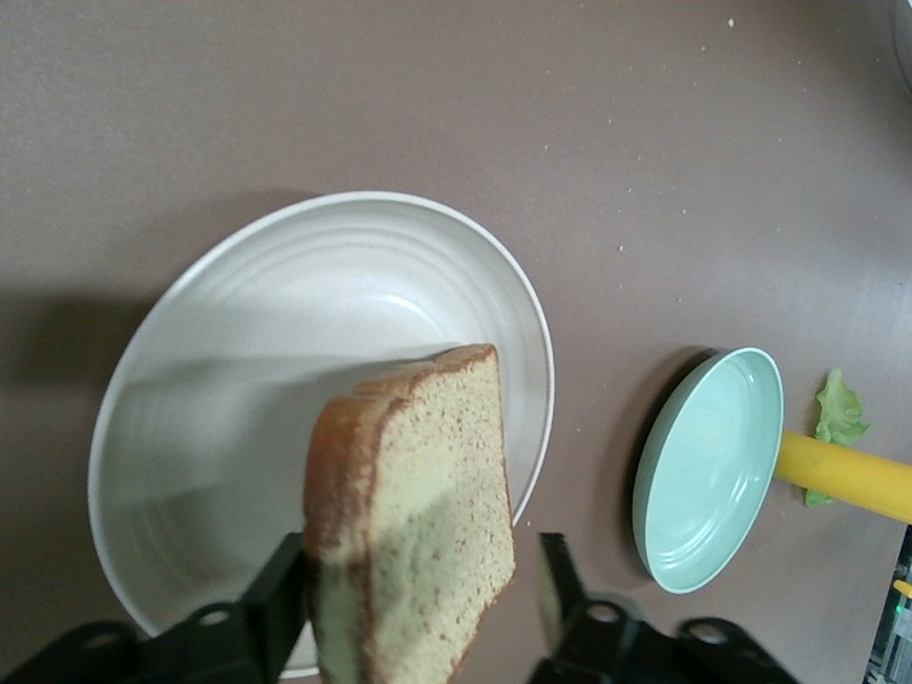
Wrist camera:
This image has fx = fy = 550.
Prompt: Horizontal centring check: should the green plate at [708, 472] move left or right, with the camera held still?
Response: left

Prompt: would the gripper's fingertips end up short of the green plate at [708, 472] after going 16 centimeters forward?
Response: yes

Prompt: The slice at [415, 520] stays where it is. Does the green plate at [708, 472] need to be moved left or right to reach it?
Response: left

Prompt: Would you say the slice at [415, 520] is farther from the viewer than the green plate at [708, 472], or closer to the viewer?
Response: closer

